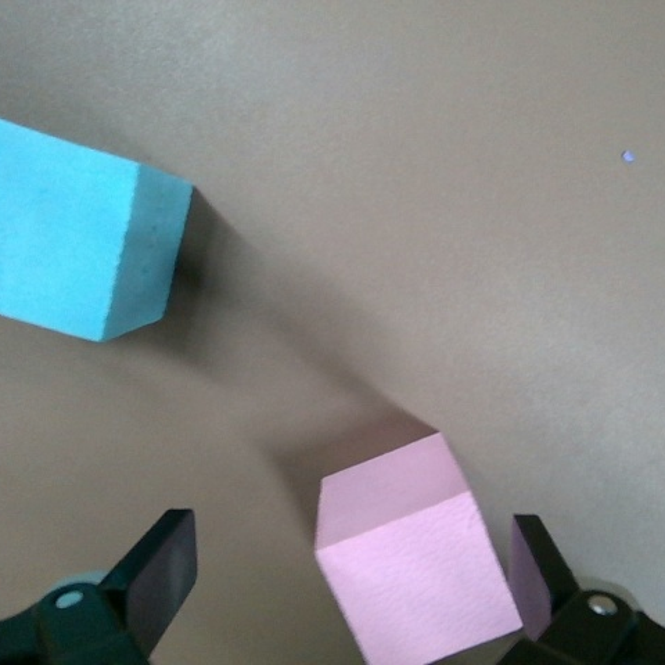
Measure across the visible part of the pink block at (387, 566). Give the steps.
True span ≈ 5.9 cm
Edge pixels: (331, 589), (485, 527)
Apparent span = √((485 − 331)² + (589 − 527)²) = 166 px
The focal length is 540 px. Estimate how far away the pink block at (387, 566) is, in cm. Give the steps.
Depth = focal length × true span ÷ apparent span = 540 × 5.9 ÷ 166 = 19.2 cm
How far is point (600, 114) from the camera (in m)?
0.227
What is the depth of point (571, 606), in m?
0.105
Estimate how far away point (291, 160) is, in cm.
22.3
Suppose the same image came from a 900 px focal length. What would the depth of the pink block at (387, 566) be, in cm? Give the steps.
Depth = focal length × true span ÷ apparent span = 900 × 5.9 ÷ 166 = 32.0 cm
